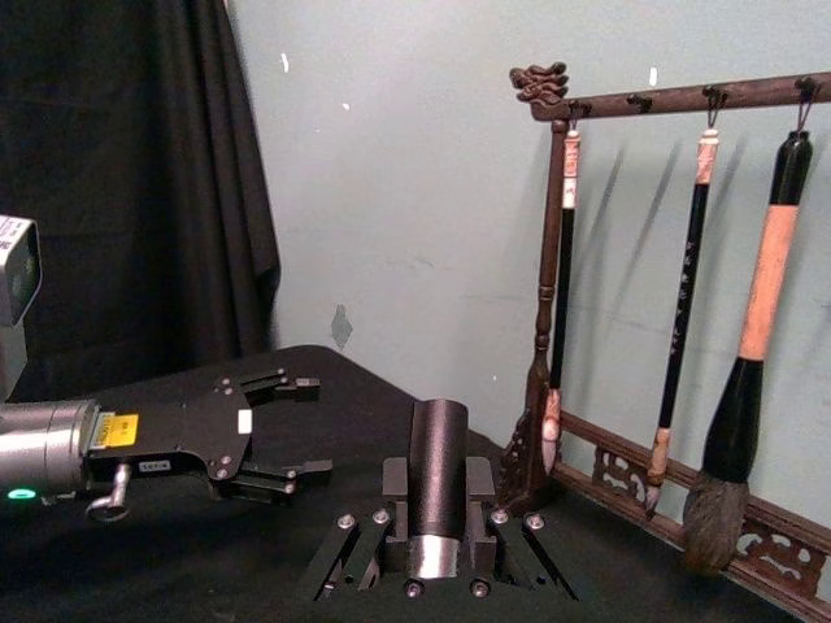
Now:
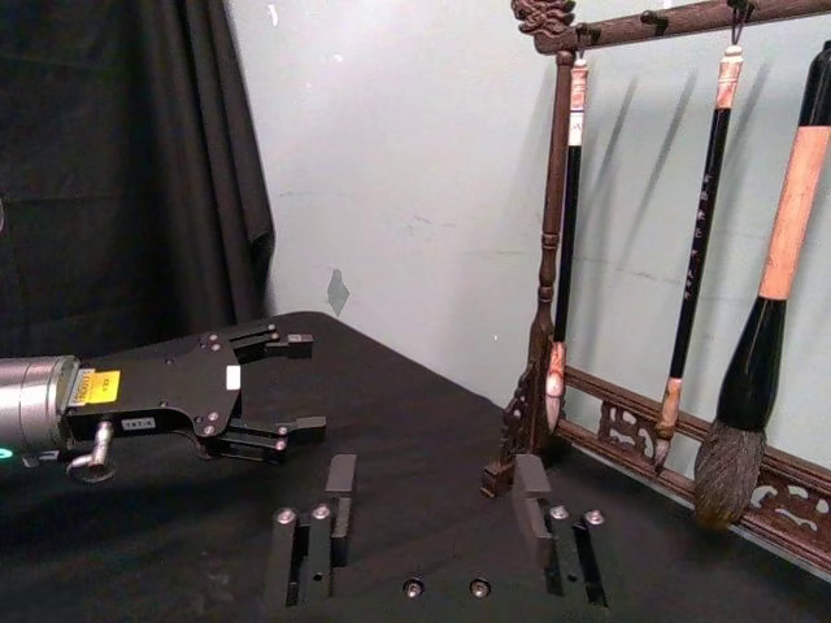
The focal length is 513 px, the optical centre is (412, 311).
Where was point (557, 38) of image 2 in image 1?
[552, 108]
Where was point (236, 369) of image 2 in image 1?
[248, 413]
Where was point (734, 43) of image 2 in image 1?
[710, 126]
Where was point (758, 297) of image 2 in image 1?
[738, 357]
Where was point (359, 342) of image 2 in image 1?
[361, 377]
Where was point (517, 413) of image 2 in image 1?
[515, 455]
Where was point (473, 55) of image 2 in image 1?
[474, 112]
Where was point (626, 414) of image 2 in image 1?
[619, 460]
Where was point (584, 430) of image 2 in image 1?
[579, 473]
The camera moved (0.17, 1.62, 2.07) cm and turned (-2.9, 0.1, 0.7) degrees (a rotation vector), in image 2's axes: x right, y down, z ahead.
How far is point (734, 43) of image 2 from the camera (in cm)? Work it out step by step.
Match in image 1: (710, 126)
Lens distortion: small
Corrected for the turn = (710, 126) rotated by (2.9, -0.1, -0.7) degrees = (712, 93)
Parallax in y = 93 - 43 = 50 px
Pixels from centre = 93 - 311 = -218 px
Depth = (focal length * move down - pixels from centre * move ahead) / parallax = (513 * 1.62 - (-218) * 2.07) / 50 = (831.06 - (-451.26)) / 50 = 1282.32 / 50 = 25.6 cm
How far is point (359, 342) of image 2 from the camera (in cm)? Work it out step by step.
Match in image 1: (361, 377)
Lens distortion: small
Corrected for the turn = (361, 377) rotated by (2.9, -0.1, -0.7) degrees = (361, 351)
Parallax in y = 351 - 342 = 9 px, too small to triangulate
Depth: about 71.8 cm
